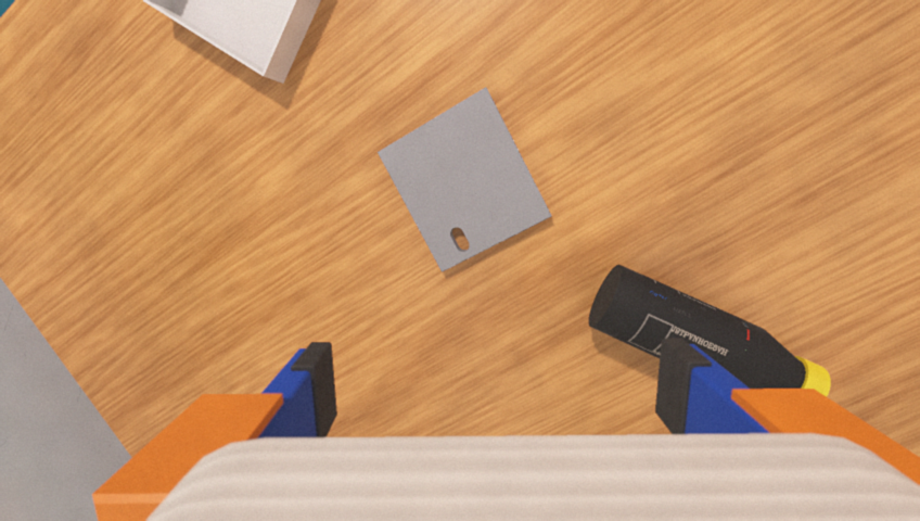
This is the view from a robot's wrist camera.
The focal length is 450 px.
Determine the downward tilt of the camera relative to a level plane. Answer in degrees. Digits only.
76
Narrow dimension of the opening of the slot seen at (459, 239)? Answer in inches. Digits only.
0.4
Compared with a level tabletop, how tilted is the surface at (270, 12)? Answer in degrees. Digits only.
0
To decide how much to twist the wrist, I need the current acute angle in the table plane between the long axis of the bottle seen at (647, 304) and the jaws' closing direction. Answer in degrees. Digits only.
24
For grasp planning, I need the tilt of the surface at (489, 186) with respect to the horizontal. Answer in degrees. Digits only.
0
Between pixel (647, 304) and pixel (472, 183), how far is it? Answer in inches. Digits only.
5.1
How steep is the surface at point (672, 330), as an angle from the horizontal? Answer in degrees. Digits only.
4
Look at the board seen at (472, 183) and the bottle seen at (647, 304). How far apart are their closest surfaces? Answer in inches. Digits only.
2.0
